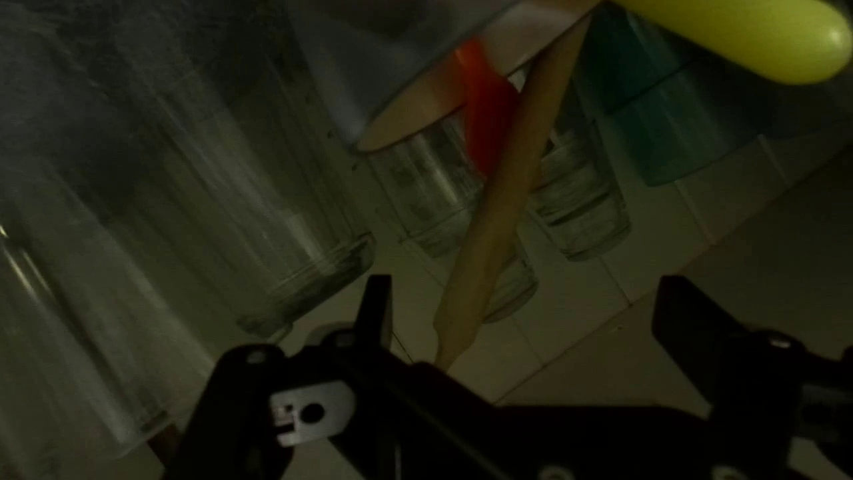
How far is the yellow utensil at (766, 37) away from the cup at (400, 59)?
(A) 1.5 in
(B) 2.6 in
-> B
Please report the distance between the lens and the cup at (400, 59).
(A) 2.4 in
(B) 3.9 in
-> B
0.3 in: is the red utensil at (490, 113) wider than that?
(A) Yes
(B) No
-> A
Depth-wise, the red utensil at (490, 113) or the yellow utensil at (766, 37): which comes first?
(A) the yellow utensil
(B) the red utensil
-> A
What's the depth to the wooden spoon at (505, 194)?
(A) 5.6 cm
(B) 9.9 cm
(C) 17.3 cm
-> C
